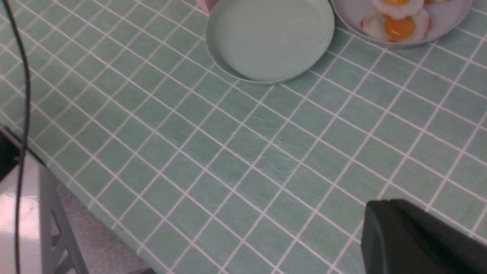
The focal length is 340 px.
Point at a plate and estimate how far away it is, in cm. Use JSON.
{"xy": [269, 35], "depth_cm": 51.8}
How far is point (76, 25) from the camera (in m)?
0.606
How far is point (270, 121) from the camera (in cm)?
46.7
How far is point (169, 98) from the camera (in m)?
0.511
